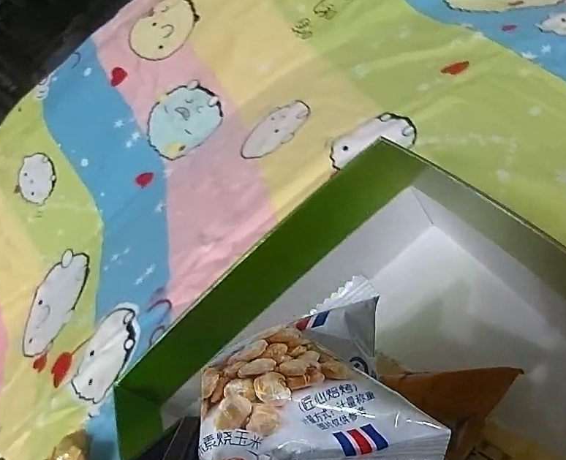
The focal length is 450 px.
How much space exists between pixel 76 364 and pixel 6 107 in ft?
3.256

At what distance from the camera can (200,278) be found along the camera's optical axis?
1.222 ft

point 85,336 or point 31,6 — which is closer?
point 85,336

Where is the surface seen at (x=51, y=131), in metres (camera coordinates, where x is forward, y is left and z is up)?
(0.601, 0.341, 0.159)

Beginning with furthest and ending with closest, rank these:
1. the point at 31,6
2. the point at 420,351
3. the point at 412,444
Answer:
the point at 31,6 → the point at 420,351 → the point at 412,444

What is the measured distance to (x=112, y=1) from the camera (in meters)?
1.147

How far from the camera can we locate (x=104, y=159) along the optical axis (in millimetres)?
597

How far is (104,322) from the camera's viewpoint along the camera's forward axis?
1.435 ft

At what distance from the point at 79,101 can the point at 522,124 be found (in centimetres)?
56.7

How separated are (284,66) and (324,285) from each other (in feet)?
1.213

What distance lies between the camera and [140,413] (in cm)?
22.9

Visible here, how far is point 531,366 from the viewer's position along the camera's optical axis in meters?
0.170

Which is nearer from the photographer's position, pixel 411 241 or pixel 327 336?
pixel 327 336

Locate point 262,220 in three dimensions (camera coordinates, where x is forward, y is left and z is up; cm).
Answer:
(36.6, 1.6, 0.8)

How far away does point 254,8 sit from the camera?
0.527 meters

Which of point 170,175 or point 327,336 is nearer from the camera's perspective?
point 327,336

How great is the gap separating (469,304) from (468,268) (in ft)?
0.075

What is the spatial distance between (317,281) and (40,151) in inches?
21.41

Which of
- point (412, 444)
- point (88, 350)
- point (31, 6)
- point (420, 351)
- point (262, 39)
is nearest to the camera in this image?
point (412, 444)

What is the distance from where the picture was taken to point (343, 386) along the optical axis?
0.101m

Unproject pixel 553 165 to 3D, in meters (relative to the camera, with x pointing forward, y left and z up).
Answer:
(0.239, -0.162, 0.046)

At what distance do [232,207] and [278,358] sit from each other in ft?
1.006

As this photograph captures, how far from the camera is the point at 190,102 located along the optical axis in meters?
0.569
